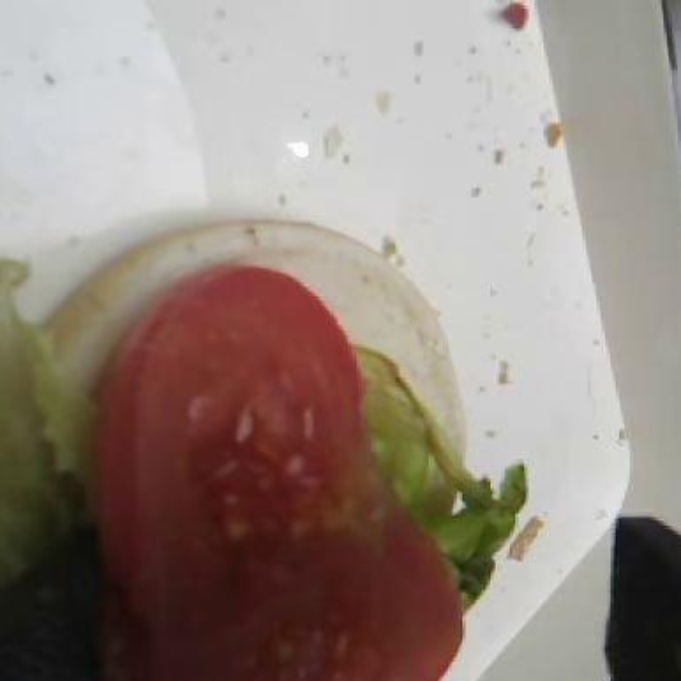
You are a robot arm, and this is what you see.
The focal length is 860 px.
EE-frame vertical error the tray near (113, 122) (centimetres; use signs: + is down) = -5.9
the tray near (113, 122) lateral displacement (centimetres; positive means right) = -3.9
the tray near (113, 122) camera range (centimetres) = 13.1
